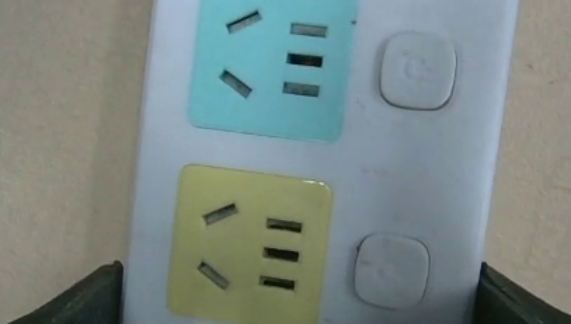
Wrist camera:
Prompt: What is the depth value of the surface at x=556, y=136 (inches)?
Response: It's 7.2 in away.

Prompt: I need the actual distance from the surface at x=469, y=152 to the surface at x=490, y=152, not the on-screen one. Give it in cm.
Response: roughly 0.4 cm

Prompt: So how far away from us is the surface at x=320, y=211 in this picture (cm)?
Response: About 12.0 cm from the camera.

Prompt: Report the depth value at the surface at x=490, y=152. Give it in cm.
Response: Close to 11.7 cm.

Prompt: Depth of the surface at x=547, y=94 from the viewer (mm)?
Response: It's roughly 183 mm from the lens.

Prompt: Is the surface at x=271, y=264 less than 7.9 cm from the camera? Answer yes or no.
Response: no

